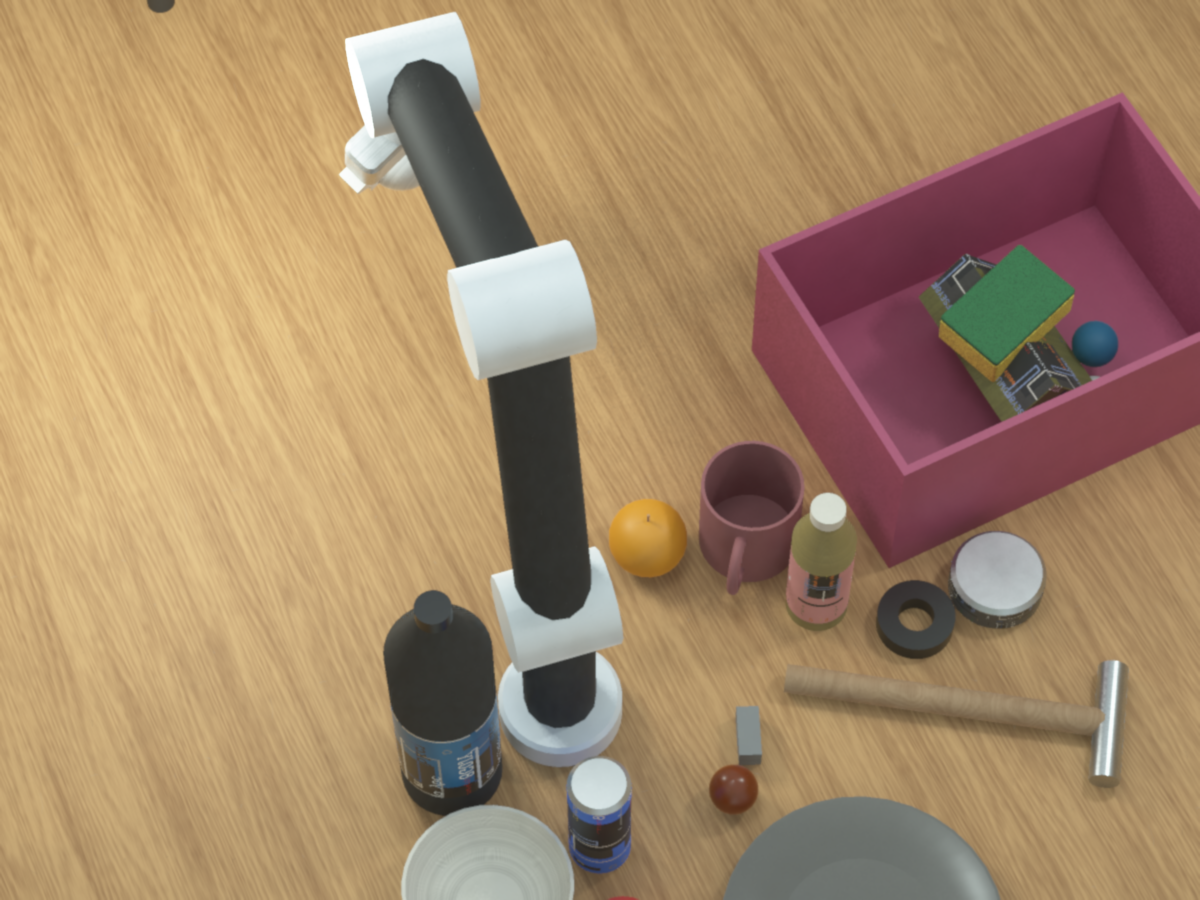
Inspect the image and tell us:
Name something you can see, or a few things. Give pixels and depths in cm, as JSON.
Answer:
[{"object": "sponge", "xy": [1006, 312], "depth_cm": 268.0}, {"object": "ball", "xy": [733, 789], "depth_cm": 255.1}]

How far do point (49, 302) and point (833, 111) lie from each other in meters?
0.785

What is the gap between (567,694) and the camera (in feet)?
8.304

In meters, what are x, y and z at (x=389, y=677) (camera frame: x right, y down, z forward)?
(-0.168, 0.182, 2.397)

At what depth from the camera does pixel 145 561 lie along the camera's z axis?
2711 millimetres

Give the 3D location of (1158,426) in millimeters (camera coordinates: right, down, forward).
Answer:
(509, -21, 2733)

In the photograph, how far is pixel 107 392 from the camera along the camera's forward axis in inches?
110.23

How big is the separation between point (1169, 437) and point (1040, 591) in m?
0.223

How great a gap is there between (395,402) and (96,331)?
29.6cm

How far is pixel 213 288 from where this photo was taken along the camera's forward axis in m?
2.857

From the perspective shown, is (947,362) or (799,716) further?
(947,362)

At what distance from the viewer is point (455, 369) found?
2810 mm

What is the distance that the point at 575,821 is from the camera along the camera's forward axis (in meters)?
2.477

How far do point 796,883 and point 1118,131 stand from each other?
2.523ft

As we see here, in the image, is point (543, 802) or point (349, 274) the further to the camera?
point (349, 274)

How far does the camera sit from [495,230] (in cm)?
220.1

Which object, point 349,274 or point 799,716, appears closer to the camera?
point 799,716

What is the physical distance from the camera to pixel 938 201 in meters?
2.740
